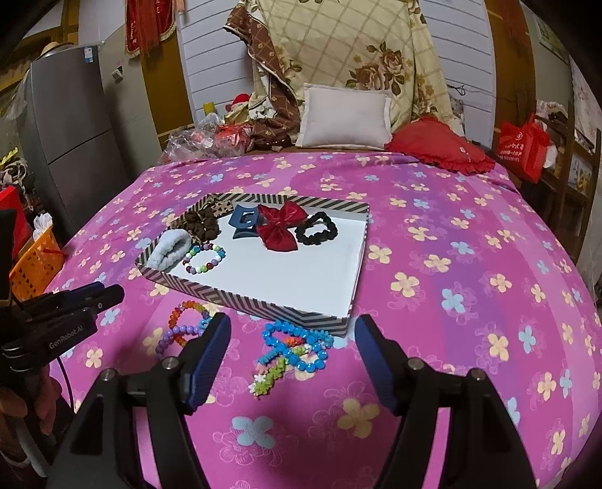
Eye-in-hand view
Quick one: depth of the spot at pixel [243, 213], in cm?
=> 40 centimetres
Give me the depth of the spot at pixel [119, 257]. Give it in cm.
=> 39 centimetres
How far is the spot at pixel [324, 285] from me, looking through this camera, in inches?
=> 11 inches
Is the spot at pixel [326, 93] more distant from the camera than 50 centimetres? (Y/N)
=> Y
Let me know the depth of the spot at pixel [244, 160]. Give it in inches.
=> 30 inches
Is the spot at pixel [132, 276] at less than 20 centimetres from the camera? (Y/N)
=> N
